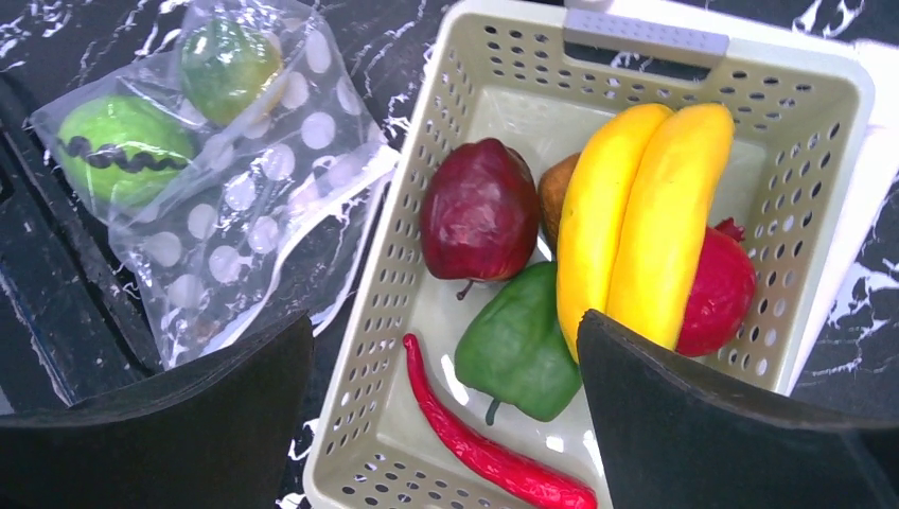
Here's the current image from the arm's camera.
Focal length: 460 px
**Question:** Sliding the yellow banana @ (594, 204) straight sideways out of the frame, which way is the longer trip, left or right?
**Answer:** left

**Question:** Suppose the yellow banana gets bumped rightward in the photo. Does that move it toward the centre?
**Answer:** no

